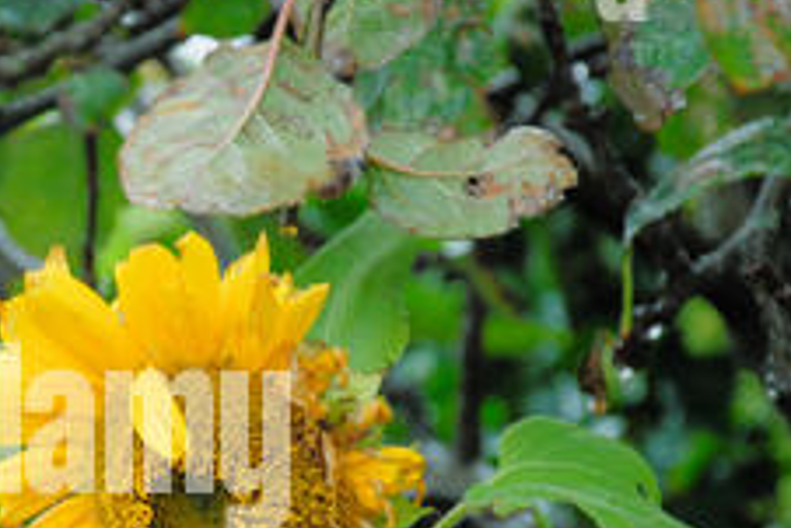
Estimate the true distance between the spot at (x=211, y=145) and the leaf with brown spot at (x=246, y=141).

about 0.008 m

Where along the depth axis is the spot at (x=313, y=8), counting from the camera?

about 0.599 m

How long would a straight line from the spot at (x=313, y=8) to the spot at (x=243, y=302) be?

about 0.098 m

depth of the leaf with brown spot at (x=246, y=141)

about 0.551 m

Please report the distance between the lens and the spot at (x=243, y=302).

about 0.549 m

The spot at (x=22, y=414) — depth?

about 0.564 m

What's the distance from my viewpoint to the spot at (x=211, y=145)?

about 0.552 m

